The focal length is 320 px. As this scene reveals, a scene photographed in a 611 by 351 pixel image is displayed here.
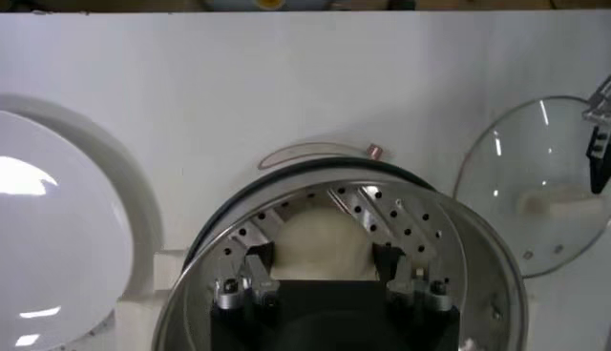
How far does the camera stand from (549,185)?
0.477m

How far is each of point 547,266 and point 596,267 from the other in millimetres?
91

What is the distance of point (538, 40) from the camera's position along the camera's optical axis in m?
0.432

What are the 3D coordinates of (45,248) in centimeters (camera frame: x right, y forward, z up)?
(-32.9, 39.1, -8.6)

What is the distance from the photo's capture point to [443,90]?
0.426 metres

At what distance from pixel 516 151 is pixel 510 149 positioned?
0.46 inches

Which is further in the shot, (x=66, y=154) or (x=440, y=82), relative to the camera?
(x=440, y=82)

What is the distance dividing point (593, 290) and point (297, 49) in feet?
2.061

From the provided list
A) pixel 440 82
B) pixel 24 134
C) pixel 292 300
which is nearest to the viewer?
pixel 292 300

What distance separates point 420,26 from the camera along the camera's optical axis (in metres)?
0.405

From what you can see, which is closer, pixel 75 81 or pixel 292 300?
pixel 292 300

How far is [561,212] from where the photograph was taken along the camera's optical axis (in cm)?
42.7

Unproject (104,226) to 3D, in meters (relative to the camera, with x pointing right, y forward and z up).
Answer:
(-0.252, 0.387, -0.058)

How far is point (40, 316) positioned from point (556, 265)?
766 mm

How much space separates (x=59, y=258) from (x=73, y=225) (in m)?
0.050

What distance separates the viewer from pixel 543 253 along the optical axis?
19.97 inches

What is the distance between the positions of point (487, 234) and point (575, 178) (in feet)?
1.255

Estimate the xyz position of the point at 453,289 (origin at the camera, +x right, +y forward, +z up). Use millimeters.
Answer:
(150, 326, -114)

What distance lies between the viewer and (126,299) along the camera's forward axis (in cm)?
23.1

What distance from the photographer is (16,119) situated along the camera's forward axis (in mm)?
336

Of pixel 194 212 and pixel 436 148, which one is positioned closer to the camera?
pixel 194 212

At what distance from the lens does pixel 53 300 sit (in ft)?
1.337

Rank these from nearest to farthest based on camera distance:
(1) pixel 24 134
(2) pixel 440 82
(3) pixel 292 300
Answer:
(3) pixel 292 300 < (1) pixel 24 134 < (2) pixel 440 82
